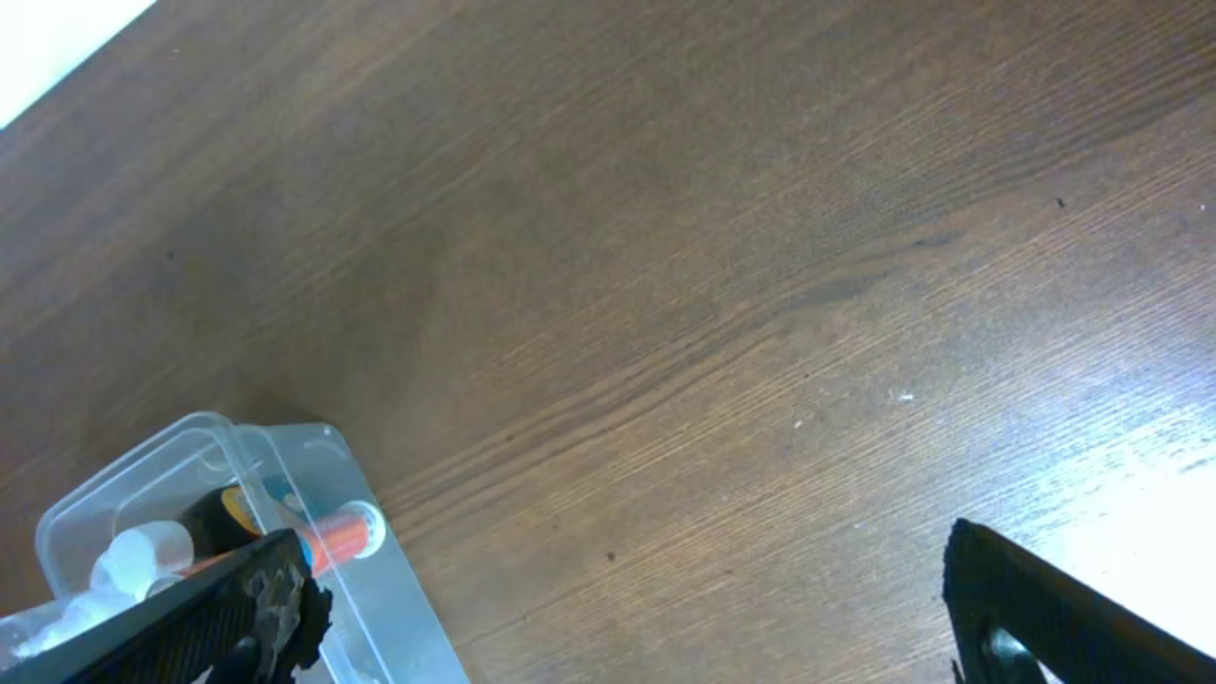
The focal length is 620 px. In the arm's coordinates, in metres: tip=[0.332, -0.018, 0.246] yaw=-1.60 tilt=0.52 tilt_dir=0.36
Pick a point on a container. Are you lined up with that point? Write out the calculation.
Container: at (386, 645)
Going straight down, the gripper lands at: (700, 424)
Offset right in the picture ≈ -0.163 m
Offset up in the picture ≈ -0.118 m
Picture right, in the arm's axes = (cos(yaw), sin(yaw)) = (cos(-1.60), sin(-1.60)) = (-0.029, -1.000)
Picture up, in the arm's axes = (-sin(yaw), cos(yaw)) = (1.000, -0.029)
Move = offset right × picture right + offset up × picture up = -0.163 × (-0.029, -1.000) + (-0.118) × (1.000, -0.029) = (-0.113, 0.166) m
Target = tip + move = (0.332, -0.018) + (-0.113, 0.166) = (0.219, 0.148) m
Distance to move = √((-0.113)² + 0.166²) = 0.201 m
Lined up (within 0.02 m)? 0.201 ≥ 0.02, so no
